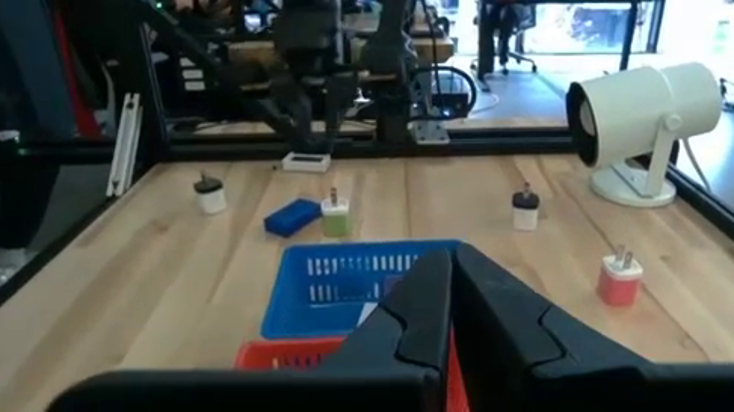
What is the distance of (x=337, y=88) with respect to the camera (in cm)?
49.5

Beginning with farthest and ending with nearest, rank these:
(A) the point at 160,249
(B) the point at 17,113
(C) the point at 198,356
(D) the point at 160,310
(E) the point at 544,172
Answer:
(B) the point at 17,113 → (E) the point at 544,172 → (A) the point at 160,249 → (D) the point at 160,310 → (C) the point at 198,356

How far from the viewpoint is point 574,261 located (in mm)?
486

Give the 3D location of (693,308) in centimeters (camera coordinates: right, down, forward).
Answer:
(28.9, 9.1, 41.2)

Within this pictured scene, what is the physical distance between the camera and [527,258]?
494mm

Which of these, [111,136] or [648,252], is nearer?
[648,252]

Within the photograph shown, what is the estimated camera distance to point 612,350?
60 millimetres

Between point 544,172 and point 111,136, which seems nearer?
point 544,172

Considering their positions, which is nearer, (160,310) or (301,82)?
(160,310)

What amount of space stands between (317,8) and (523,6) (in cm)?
373.0

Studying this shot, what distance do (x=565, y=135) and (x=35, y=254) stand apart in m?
0.72

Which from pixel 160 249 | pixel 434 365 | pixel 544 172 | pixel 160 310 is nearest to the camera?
pixel 434 365

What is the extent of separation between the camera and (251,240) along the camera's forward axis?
554 millimetres

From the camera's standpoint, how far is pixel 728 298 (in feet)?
1.38

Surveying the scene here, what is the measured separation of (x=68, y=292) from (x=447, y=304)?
50.5cm

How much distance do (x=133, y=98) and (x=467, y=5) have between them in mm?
3594

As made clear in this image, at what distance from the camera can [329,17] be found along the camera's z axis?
45.7 centimetres

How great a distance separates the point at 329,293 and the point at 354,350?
15.13 inches

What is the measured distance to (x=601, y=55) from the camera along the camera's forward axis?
391.6 cm

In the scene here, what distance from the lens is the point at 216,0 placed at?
1.80m

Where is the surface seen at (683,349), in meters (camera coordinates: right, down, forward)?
(0.253, 0.115, 0.374)

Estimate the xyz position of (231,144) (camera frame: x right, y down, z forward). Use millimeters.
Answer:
(-207, -97, 780)

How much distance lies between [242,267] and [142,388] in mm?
485
